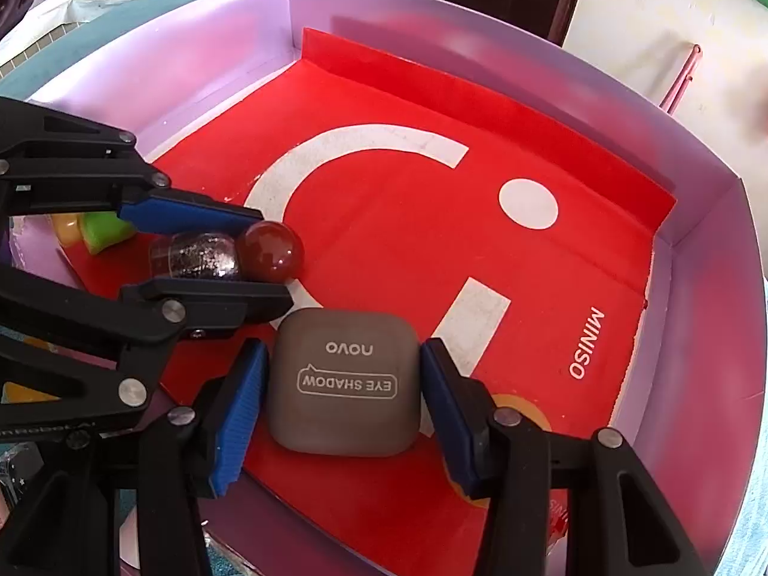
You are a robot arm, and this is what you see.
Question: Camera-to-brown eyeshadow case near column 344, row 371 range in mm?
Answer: 105 mm

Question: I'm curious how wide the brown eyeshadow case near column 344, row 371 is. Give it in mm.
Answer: 45 mm

